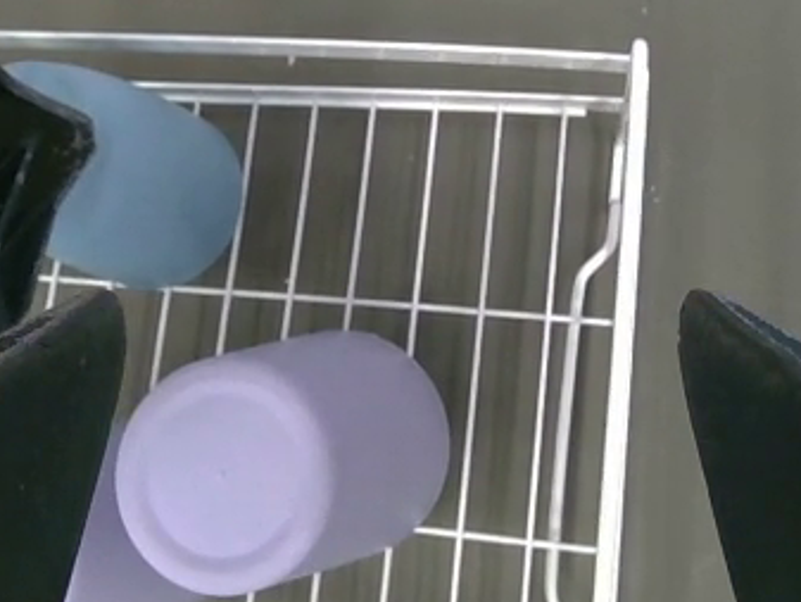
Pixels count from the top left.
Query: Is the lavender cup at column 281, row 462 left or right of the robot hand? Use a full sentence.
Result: The lavender cup at column 281, row 462 lies to the gripper's left.
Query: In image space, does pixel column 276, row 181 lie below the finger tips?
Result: No.
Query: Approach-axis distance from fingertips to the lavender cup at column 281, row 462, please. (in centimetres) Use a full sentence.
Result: Only counting the approach direction, the lavender cup at column 281, row 462 is forward of the fingertip plane by 1.9 cm.
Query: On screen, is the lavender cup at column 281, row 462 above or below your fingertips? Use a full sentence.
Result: The lavender cup at column 281, row 462 appears below the fingertips in the photo.
